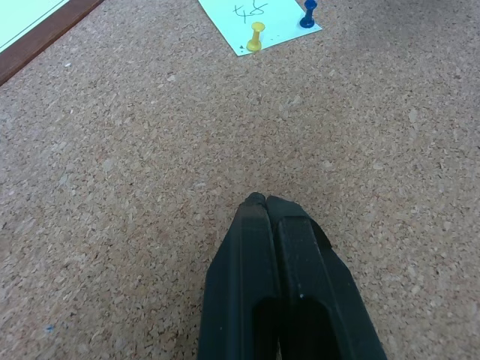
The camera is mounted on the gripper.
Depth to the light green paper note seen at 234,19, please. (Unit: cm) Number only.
16.6

